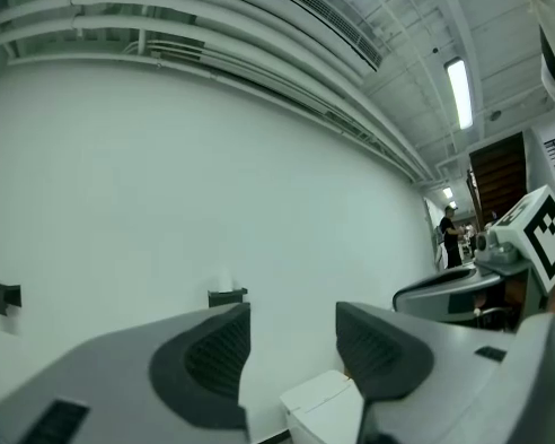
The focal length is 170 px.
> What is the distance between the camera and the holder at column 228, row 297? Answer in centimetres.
69.3 cm.
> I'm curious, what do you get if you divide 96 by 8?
It's 12.
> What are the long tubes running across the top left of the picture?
They are white-painted pipes or conduits running along near the ceiling.
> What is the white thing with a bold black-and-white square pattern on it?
It is a white block or box carrying a printed square marker, like a fiducial tag.
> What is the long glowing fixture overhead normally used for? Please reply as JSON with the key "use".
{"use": "lighting up the room"}
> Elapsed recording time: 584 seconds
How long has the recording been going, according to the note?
The recording has been going for 584 seconds.
